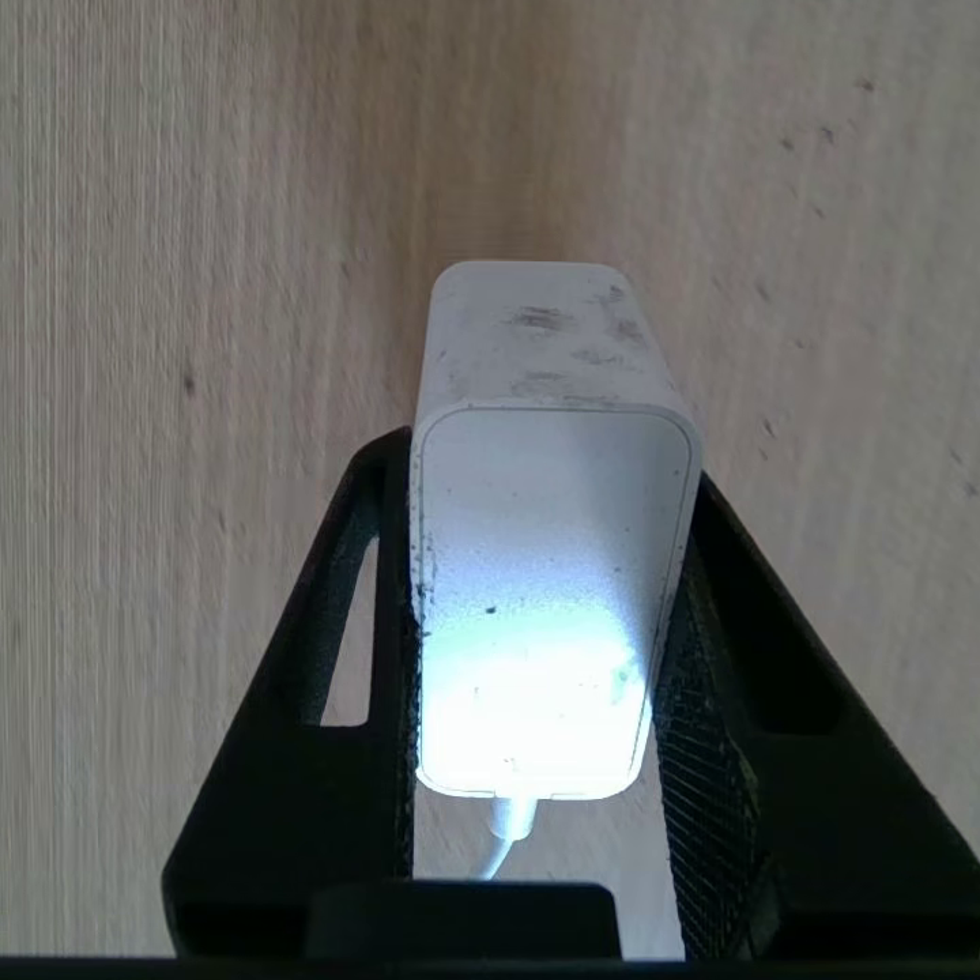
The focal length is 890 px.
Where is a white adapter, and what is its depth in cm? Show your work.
Location: (558, 437)
Endpoints: (411, 550), (680, 558)
Apparent span = √((680 - 411)² + (558 - 550)²) = 269 px
Real span ≈ 2.9 cm
Depth = focal length · real span / apparent span = 890 · 2.9 / 269 = 9.6 cm
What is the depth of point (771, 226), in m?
0.167
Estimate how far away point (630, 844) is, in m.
0.183
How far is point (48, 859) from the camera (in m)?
0.198
